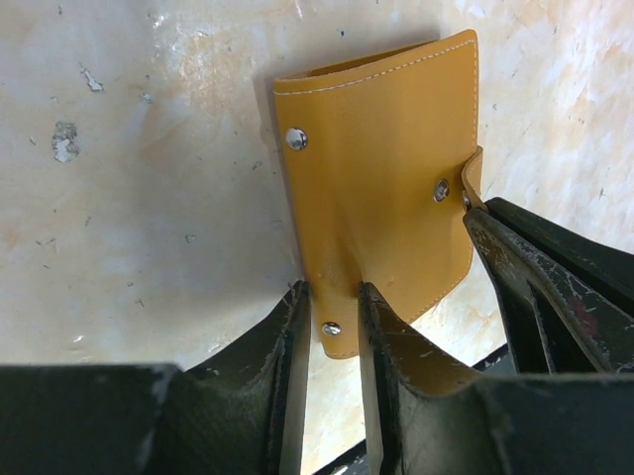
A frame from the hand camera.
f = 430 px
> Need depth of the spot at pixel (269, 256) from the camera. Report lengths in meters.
0.143 m
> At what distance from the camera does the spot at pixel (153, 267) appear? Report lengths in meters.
0.121 m
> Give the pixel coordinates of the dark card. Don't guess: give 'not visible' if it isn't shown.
not visible
